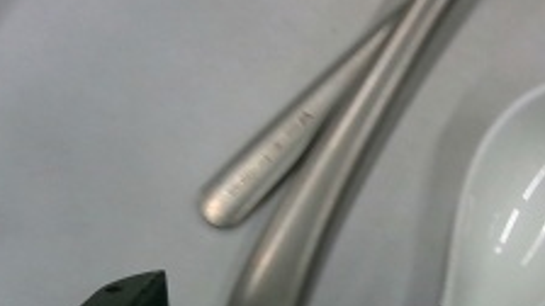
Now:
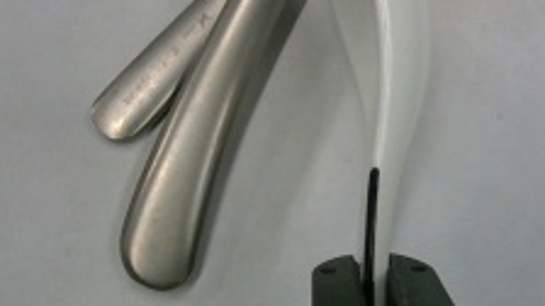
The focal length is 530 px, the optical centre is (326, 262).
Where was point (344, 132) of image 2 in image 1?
[432, 223]
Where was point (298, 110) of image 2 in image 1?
[389, 201]
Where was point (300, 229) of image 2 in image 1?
out of view
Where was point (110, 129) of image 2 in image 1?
[214, 217]
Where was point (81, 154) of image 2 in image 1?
[187, 238]
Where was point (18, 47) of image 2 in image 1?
[136, 139]
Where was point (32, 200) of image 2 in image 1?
hidden
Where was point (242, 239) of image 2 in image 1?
out of view
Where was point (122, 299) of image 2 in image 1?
out of view
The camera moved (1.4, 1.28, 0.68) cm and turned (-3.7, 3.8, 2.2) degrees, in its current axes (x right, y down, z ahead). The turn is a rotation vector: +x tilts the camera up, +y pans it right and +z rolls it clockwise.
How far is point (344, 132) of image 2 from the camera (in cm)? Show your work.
In image 1: (432, 223)
Lens distortion: small
Without the rotation = (432, 223) rotated by (3.7, -3.8, -2.2) degrees = (394, 186)
Shift in y = 186 - 132 = 54 px
Pixels from centre = 186 - 262 = -76 px
Depth = (focal length * move down - pixels from centre * move ahead) / shift = (530 * 1.28 - (-76) * 0.68) / 54 = (678.4 - (-51.68)) / 54 = 730.08 / 54 = 13.5 cm
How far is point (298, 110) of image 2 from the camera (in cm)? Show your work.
In image 1: (389, 201)
Lens distortion: small
Without the rotation = (389, 201) rotated by (3.7, -3.8, -2.2) degrees = (351, 165)
Shift in y = 165 - 110 = 55 px
Pixels from centre = 165 - 262 = -97 px
Depth = (focal length * move down - pixels from centre * move ahead) / shift = (530 * 1.28 - (-97) * 0.68) / 55 = (678.4 - (-65.96)) / 55 = 744.36 / 55 = 13.5 cm
